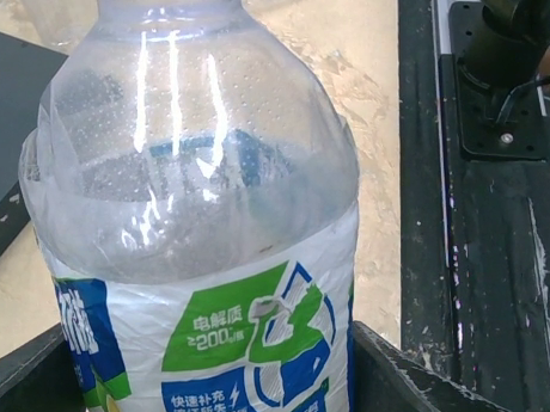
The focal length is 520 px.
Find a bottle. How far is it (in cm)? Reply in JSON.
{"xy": [190, 159], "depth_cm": 8.0}
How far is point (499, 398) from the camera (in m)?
0.344
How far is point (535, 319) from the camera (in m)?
0.367
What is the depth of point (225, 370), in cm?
8.9
